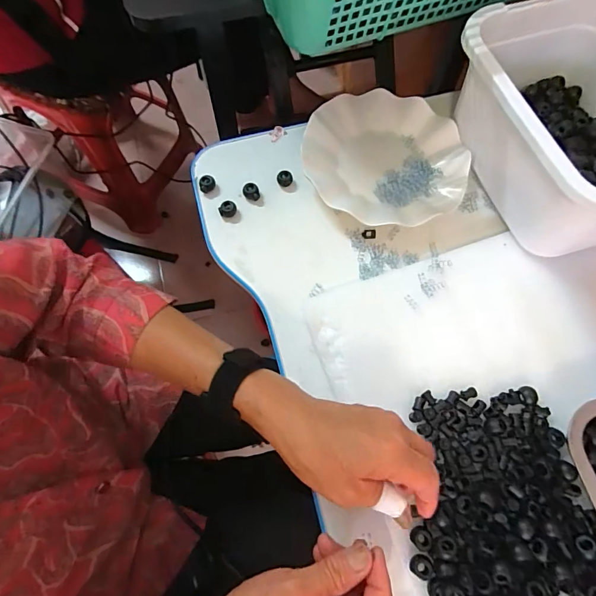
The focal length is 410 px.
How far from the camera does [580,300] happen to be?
0.421 metres

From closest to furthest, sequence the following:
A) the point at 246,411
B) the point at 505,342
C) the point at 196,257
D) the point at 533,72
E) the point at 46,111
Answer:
the point at 246,411 < the point at 505,342 < the point at 533,72 < the point at 46,111 < the point at 196,257

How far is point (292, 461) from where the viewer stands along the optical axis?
0.279m

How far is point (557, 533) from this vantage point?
32.7cm

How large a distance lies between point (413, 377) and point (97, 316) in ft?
0.911

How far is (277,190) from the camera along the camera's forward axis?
46.9cm

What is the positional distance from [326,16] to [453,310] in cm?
29.5

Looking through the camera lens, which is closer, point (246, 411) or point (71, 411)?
point (246, 411)

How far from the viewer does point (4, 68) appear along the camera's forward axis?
2.293 ft

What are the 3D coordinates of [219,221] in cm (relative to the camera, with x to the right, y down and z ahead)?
(-8.7, -8.5, 45.4)

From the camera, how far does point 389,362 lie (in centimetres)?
39.0

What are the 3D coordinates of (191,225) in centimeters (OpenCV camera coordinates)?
(-33.6, -22.8, 128.9)

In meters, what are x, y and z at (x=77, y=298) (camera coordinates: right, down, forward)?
(-0.170, 0.001, 0.315)

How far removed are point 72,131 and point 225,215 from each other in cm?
63.3

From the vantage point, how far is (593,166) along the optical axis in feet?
1.333

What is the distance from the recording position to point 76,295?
31.4 cm

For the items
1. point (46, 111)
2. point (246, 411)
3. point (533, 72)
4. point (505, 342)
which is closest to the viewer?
point (246, 411)

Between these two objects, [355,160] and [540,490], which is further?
[355,160]

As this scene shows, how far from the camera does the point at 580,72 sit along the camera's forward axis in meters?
0.473

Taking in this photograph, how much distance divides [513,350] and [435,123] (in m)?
0.276

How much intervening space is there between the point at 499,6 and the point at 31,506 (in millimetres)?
605
